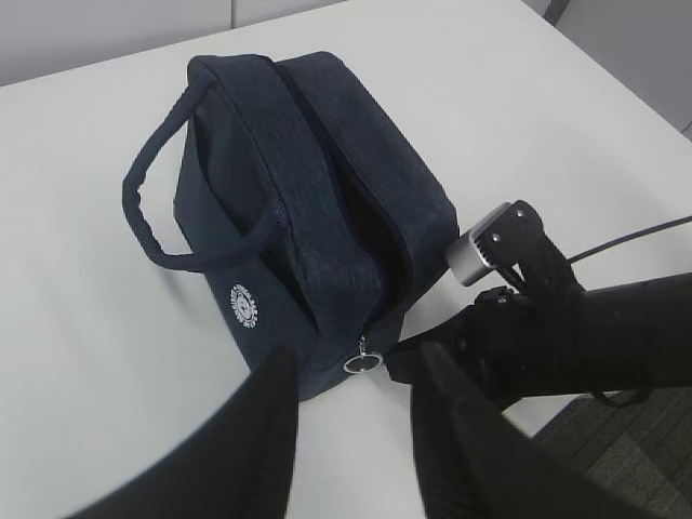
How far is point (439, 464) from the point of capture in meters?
0.093

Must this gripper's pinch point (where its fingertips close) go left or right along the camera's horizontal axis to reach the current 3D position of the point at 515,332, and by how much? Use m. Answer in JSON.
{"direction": "right", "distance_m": 0.101}

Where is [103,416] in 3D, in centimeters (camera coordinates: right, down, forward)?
(-18.2, 13.1, 40.1)

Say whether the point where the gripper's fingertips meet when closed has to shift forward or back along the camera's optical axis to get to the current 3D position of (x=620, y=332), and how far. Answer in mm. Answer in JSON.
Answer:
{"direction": "forward", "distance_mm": 168}

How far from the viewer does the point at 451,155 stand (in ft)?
2.053

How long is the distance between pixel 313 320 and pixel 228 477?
23.1 cm

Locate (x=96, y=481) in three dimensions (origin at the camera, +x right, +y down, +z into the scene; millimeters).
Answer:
(-176, 169, 378)

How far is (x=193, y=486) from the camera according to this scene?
69 mm

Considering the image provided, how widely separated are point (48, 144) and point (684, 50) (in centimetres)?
114.0

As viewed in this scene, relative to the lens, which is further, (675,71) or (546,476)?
(675,71)

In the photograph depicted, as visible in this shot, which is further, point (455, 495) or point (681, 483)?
point (681, 483)

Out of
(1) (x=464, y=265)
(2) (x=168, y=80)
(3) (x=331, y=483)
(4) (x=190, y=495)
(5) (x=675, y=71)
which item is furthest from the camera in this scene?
(5) (x=675, y=71)

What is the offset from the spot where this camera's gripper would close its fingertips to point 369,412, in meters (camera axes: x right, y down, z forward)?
(0.017, 0.110, 0.324)

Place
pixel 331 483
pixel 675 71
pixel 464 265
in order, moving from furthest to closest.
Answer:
pixel 675 71 > pixel 331 483 > pixel 464 265

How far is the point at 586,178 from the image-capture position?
25.74 inches

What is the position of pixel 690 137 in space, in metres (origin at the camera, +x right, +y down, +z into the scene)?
(0.710, -0.215, 1.109)

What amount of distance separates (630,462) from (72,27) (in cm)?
145.6

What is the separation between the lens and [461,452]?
0.254 ft

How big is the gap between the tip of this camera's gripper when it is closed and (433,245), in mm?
195

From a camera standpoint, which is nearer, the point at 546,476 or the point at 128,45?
the point at 546,476

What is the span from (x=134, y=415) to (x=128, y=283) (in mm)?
112

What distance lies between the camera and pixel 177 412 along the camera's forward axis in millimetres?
413

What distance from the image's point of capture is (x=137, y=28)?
2.037ft

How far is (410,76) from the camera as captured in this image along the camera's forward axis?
0.686 meters

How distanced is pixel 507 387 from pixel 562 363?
1.60 inches

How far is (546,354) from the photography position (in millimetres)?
314

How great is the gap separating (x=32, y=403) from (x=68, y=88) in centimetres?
32.8
